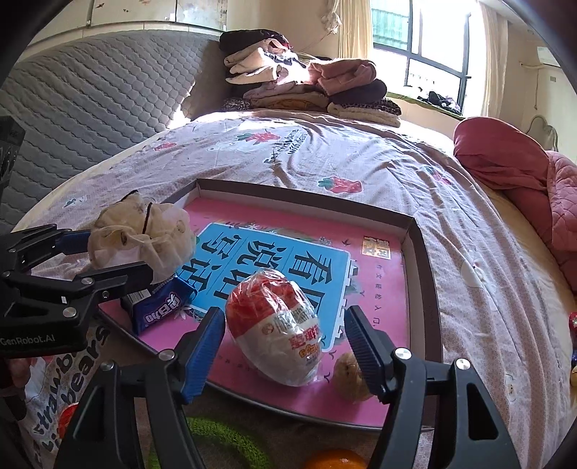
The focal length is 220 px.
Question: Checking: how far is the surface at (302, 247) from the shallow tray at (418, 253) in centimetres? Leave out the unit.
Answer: 12.4

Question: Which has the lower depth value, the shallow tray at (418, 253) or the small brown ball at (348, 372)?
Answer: small brown ball

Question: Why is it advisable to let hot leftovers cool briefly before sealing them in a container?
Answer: Cooling them briefly lets steam escape, which reduces condensation inside the container.

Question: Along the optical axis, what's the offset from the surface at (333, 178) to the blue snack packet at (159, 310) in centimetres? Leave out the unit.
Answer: -21.1

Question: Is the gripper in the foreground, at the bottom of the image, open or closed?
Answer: It is open.

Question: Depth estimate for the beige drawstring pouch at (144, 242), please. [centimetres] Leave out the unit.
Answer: 12.7

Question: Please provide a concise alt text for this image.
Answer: Black grippers reach over a pink tray of small items on a bed.

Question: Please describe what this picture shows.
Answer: Black robotic grippers are positioned around a shallow pink tray on a bed, with a beige fabric pouch, a blue packet and a red-and-white wrapped item among the objects in view.

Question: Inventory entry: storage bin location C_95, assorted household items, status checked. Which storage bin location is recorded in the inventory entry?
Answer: The recorded storage bin location is C_95.

